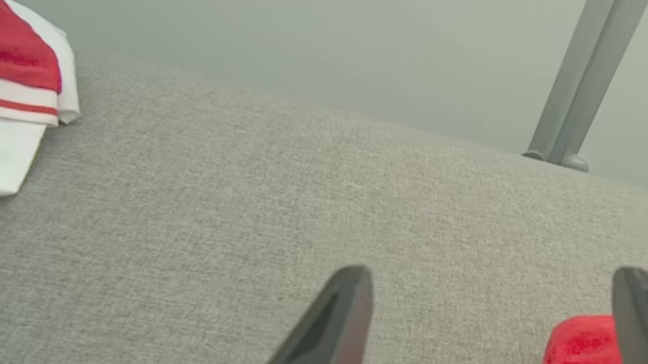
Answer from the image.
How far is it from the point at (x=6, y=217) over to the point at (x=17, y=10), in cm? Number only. 13.0
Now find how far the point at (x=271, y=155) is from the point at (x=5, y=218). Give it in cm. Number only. 12.1
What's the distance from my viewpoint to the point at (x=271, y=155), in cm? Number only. 32.9
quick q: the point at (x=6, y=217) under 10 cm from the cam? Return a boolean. False
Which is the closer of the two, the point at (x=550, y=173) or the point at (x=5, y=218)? point at (x=5, y=218)
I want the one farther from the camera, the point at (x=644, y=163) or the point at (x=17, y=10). point at (x=644, y=163)
